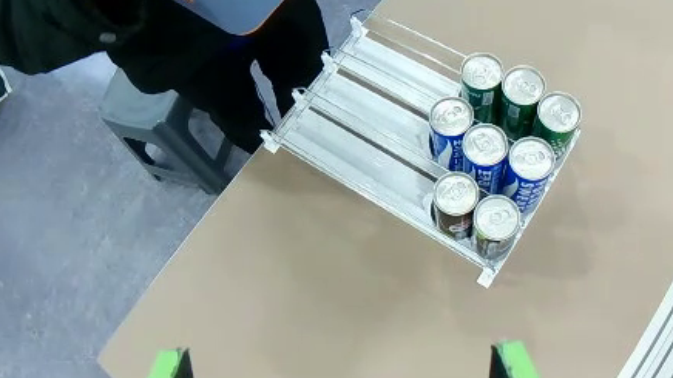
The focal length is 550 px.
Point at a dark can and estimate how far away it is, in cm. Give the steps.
Pixel: (456, 190)
Opposite edges: (433, 200), (472, 208)
Apparent size = √((472 - 433)² + (208 - 200)²) = 40 px
True size ≈ 4.5 cm
Depth = focal length · true size / apparent size = 550 · 4.5 / 40 = 61.9 cm
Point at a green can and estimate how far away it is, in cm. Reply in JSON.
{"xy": [559, 110], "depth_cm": 60.1}
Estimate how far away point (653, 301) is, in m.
0.637
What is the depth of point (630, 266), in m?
0.660
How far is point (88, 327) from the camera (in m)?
1.739
